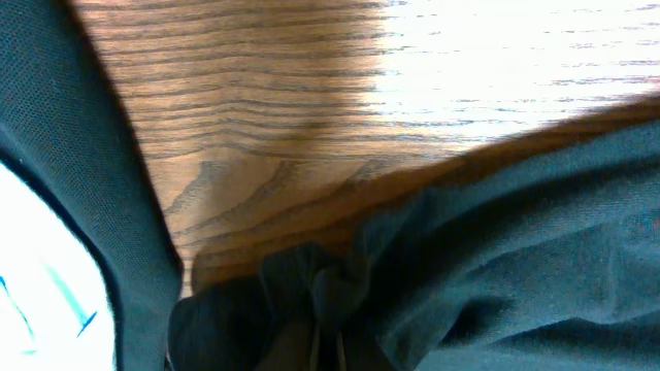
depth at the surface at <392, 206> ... 125 mm
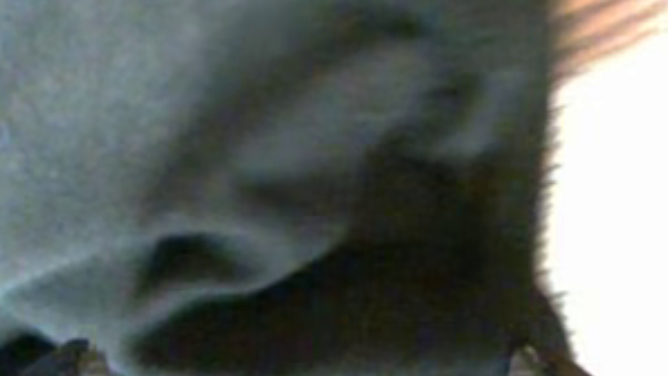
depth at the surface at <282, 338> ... 136 mm
